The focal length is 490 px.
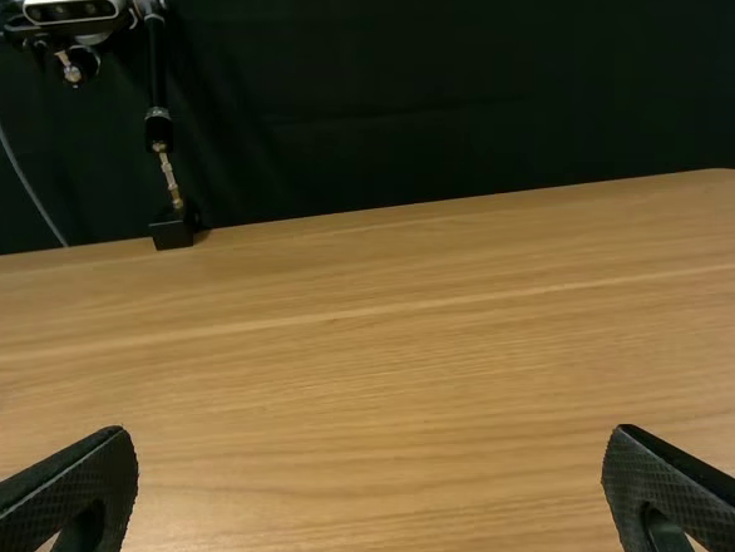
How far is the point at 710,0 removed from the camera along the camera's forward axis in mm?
607

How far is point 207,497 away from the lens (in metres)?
0.277

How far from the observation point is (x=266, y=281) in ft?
1.610

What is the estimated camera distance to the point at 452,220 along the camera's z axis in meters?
0.566

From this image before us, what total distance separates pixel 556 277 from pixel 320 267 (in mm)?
227

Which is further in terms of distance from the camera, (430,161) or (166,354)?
(430,161)

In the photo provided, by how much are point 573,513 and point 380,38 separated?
0.575 metres

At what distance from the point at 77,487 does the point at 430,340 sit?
1.039 feet

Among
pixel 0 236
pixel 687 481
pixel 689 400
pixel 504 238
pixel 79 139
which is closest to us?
pixel 687 481

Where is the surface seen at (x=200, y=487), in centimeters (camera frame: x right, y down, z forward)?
(-9.8, 12.4, 28.3)

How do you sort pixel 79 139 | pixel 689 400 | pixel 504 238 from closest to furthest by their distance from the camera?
pixel 689 400, pixel 504 238, pixel 79 139

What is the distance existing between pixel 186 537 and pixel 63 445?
0.131 m

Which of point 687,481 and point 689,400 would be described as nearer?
point 687,481

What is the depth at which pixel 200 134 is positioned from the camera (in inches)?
26.68

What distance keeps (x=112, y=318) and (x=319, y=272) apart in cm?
20.3

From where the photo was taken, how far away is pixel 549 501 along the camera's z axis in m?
0.251

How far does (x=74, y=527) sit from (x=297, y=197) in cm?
66.4

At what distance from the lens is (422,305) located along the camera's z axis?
1.381 feet

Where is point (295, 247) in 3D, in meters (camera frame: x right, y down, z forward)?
(-0.081, -0.032, 0.548)

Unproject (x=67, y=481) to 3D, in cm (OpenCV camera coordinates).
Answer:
(-4.7, 3.2, 7.5)

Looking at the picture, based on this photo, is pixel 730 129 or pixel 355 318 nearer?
pixel 355 318

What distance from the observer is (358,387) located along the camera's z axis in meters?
0.342

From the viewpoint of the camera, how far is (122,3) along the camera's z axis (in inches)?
16.93
